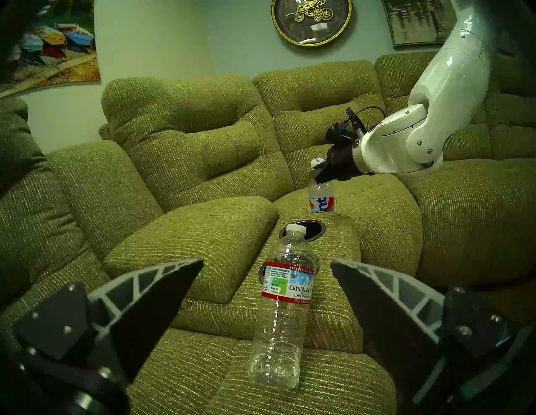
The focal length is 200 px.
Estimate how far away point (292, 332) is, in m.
0.219
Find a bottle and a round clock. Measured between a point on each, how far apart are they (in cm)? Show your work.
Bottle: at (293, 264), depth ≈ 23.3 cm
Round clock: at (306, 22), depth ≈ 129.4 cm
Difference in the image plane ≈ 144.6 cm
Depth difference = 129.4 − 23.3 = 106.1 cm
Distance = √(difference in the image plane² + depth difference²) = √(144.6² + 106.1²) = 179.3 cm
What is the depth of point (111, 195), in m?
0.565
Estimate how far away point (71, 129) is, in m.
0.702
